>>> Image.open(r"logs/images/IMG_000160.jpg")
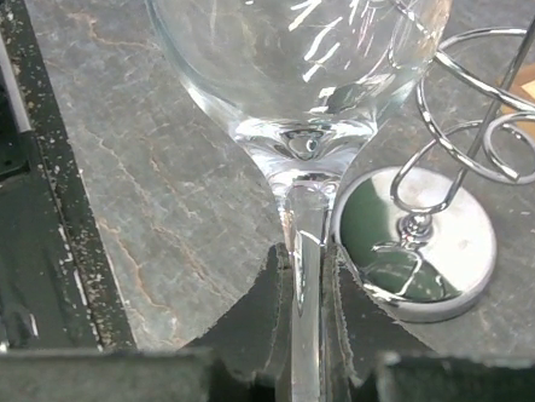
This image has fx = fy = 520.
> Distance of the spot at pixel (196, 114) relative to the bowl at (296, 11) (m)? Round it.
About 0.43 m.
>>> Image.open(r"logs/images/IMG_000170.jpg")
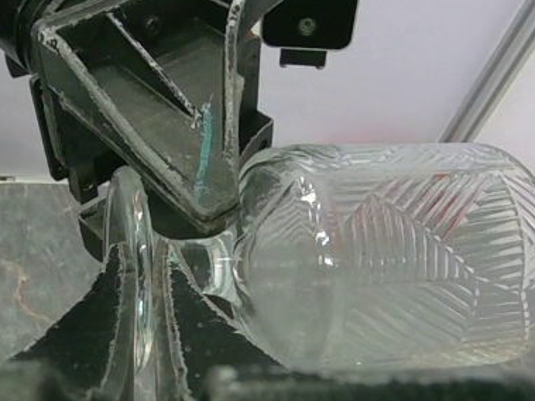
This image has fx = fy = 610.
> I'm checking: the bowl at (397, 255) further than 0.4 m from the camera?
Nope.
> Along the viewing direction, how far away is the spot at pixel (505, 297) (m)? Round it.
About 0.17 m.
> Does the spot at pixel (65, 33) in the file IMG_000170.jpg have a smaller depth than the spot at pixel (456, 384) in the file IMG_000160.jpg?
Nope.
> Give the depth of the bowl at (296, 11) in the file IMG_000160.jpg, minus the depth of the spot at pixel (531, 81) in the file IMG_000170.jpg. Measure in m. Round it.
-0.75 m.
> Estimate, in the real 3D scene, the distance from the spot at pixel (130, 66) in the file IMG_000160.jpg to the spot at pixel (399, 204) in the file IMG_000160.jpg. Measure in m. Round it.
About 0.33 m.
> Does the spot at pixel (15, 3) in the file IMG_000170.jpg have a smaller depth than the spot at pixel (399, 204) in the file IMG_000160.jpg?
Yep.
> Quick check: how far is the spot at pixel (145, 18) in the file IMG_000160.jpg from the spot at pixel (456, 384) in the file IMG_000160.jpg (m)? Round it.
About 0.65 m.
